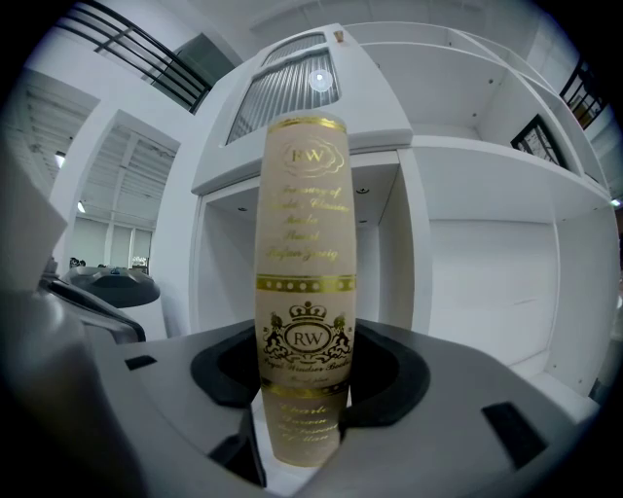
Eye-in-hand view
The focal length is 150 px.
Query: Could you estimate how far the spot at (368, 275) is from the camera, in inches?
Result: 12.3 in
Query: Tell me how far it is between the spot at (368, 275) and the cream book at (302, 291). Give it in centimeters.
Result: 28.9 cm
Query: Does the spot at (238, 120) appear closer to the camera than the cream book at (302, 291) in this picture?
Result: nope
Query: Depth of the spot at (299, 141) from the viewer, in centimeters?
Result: 6.3 cm
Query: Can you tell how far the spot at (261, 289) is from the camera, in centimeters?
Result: 6.2 cm
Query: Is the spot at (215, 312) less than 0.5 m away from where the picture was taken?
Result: yep
